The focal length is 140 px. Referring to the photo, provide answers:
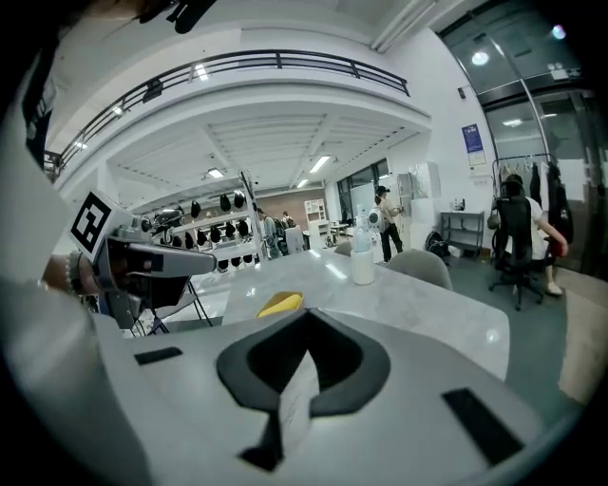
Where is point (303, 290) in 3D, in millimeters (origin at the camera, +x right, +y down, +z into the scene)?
(-22, 206, 547)

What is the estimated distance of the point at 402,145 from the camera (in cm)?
257.4

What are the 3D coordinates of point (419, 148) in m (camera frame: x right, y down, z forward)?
(2.248, -1.848, 2.198)

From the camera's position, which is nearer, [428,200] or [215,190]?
[215,190]

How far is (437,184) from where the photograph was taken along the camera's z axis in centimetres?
198.0

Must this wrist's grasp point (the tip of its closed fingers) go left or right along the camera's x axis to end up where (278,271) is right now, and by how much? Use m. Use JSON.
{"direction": "left", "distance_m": 0.164}

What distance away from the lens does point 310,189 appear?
5.061m

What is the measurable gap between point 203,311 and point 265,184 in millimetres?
4294

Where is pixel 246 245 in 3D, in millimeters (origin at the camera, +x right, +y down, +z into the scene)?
(-833, 85, 1818)

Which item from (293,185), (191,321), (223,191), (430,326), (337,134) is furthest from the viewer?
(293,185)

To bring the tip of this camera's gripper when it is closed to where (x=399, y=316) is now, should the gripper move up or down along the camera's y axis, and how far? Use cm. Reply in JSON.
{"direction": "down", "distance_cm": 15.1}

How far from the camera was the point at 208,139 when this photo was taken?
162.6 cm

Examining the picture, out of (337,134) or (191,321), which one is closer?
(191,321)

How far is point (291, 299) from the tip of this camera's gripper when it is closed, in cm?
34.9

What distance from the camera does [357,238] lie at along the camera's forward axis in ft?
1.608

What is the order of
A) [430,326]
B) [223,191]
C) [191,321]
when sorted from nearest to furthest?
1. [430,326]
2. [191,321]
3. [223,191]

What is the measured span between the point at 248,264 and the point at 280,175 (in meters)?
3.545

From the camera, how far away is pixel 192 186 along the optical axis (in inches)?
48.99

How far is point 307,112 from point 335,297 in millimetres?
2143

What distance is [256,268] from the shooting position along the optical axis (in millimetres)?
908

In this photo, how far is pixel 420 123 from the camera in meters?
1.710

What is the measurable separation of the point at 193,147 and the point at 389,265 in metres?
3.242

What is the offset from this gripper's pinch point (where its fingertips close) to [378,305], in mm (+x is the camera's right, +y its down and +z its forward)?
(214, 144, 274)

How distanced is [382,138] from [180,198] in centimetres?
427.0

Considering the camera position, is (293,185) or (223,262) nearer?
(223,262)

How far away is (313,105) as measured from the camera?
1.393 meters

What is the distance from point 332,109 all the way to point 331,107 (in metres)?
0.058
